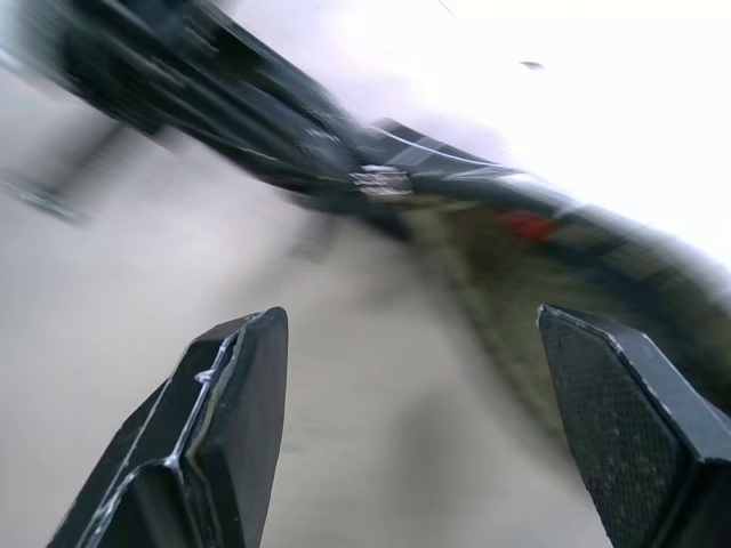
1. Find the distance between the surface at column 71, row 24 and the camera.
124 millimetres
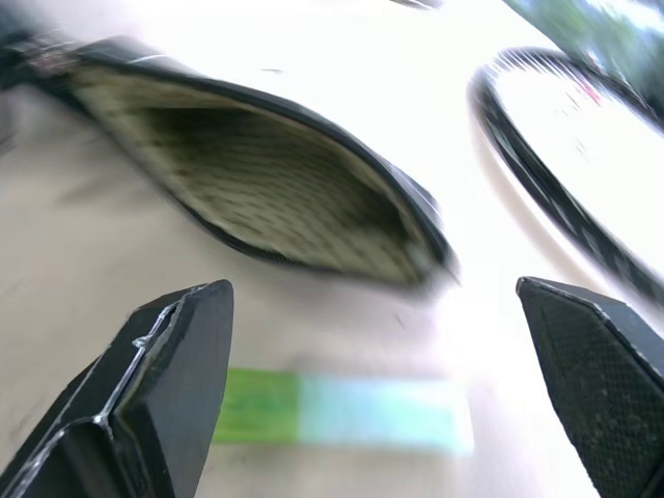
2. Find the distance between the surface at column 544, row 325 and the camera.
87 millimetres
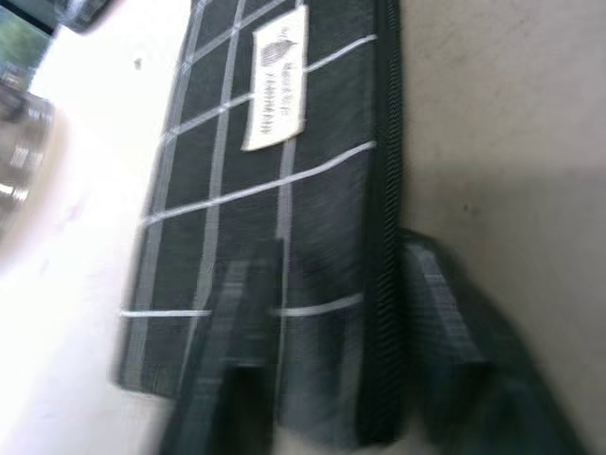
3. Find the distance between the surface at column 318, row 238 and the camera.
109 millimetres
